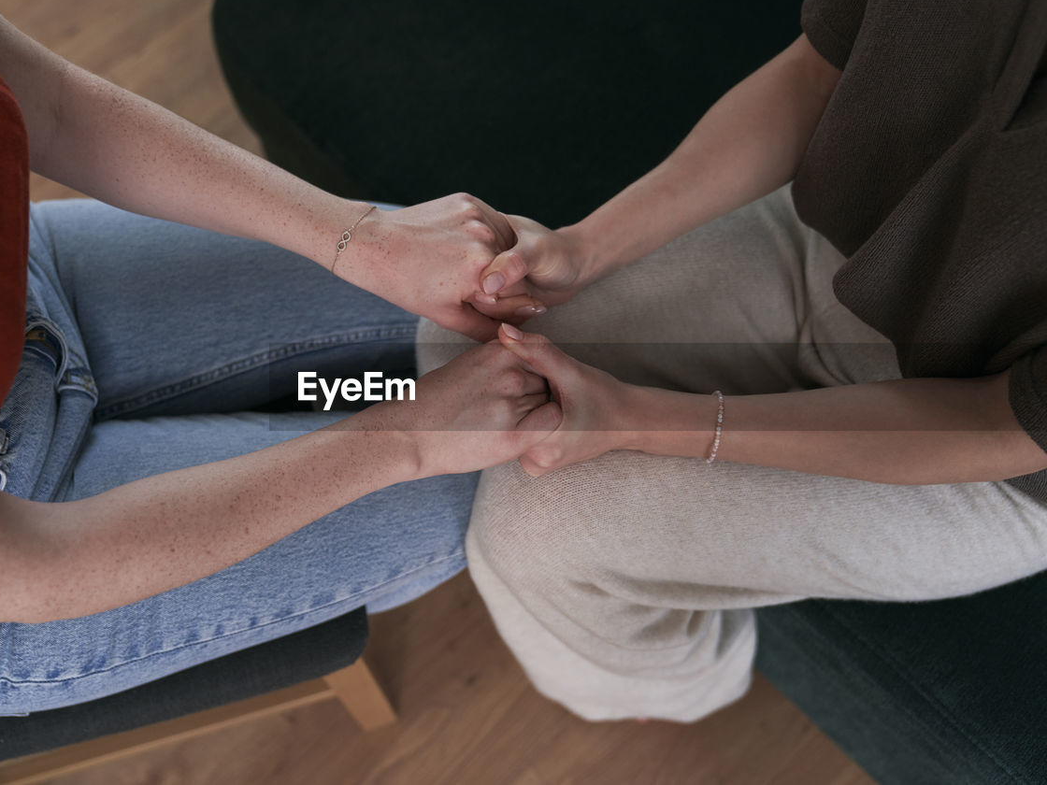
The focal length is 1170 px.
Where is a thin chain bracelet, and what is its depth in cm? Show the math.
Pixel: (717, 428)
Edge pixels: (712, 461), (721, 392)
Apparent size = √((721 - 712)² + (461 - 392)²) = 70 px
True size ≈ 4.6 cm
Distance = focal length × true size / apparent size = 1170 × 4.6 / 70 = 76.9 cm
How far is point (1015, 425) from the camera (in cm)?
70.4
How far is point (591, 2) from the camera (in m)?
1.15
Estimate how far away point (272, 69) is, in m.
1.12
